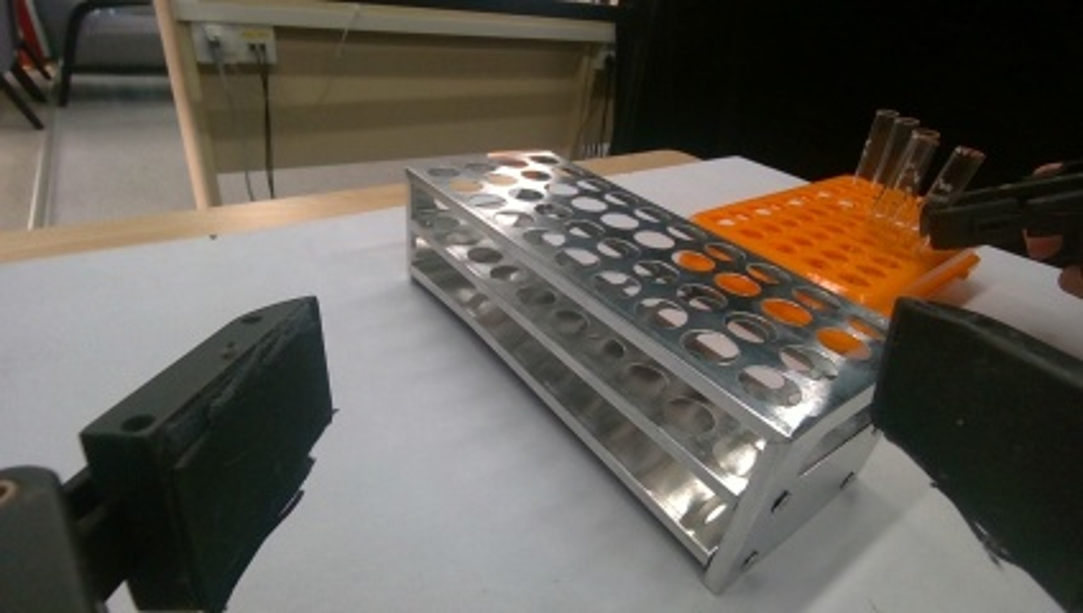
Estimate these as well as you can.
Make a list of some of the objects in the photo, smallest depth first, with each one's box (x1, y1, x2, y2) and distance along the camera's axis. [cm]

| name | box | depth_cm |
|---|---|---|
| silver metal test tube rack | [406, 153, 886, 593] | 16.7 |
| glass test tube | [856, 110, 899, 181] | 41.7 |
| gray chair | [36, 0, 166, 107] | 298.4 |

